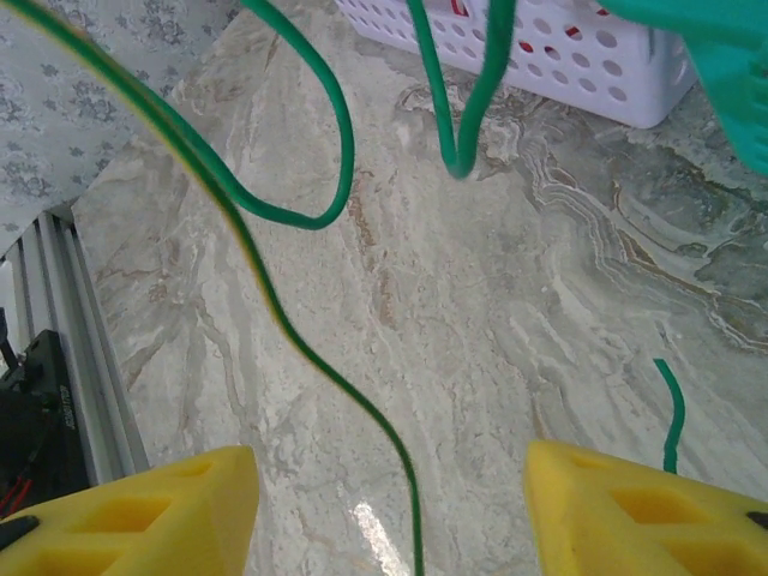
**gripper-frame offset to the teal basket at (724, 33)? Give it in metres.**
right: 0.070 metres, up: 0.079 metres, forward: 0.041 metres

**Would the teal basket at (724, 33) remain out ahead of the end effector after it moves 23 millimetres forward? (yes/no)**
yes

